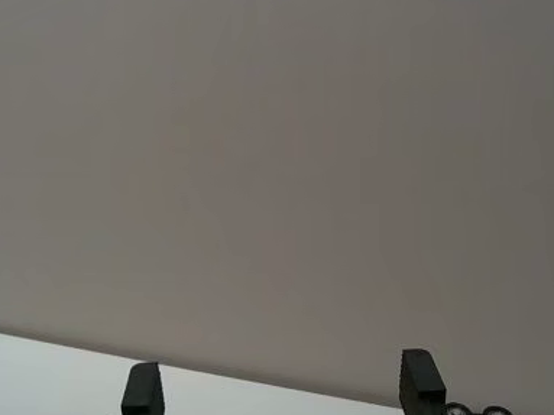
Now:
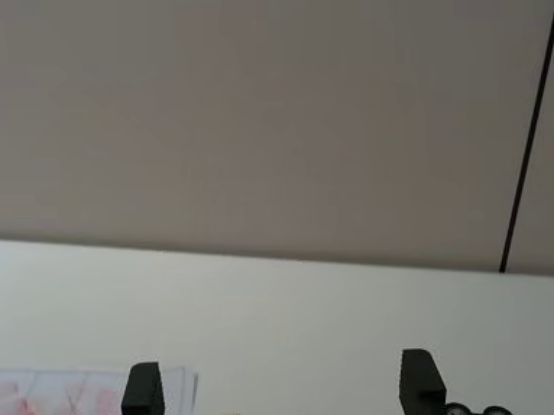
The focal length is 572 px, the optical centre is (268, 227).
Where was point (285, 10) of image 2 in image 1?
[453, 158]
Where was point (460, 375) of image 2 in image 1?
out of view
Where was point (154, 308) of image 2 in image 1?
out of view
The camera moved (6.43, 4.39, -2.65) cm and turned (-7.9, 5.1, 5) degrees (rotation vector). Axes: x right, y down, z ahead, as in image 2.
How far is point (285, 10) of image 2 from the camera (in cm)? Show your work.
In image 1: (453, 158)
Lens distortion: small
Corrected for the turn = (453, 158) rotated by (7.9, -5.1, -5) degrees = (392, 65)
Parallax in x = 392 - 285 = 107 px
Pixels from centre = 392 - 268 = 124 px
Depth = (focal length * move right - pixels from centre * move ahead) / parallax = (572 * 6.43 - 124 * (-2.65)) / 107 = (3677.96 - (-328.6)) / 107 = 4006.56 / 107 = 37.4 cm
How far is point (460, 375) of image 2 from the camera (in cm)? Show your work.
In image 1: out of view, so can't triangulate
Estimated depth ~ 36.4 cm
